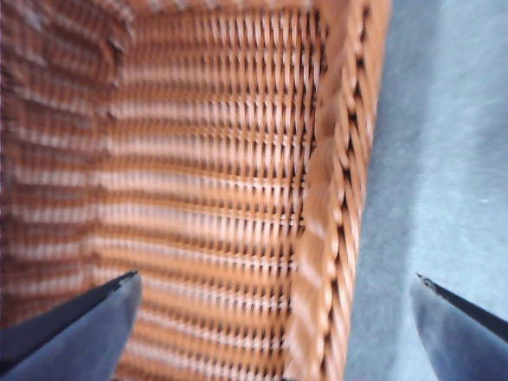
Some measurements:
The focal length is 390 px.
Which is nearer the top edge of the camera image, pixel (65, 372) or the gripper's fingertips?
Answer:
The gripper's fingertips
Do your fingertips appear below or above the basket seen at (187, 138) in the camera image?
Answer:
Below
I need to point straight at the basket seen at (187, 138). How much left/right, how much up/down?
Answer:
Left 56 mm / up 27 mm
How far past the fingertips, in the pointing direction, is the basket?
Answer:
Roughly 110 mm
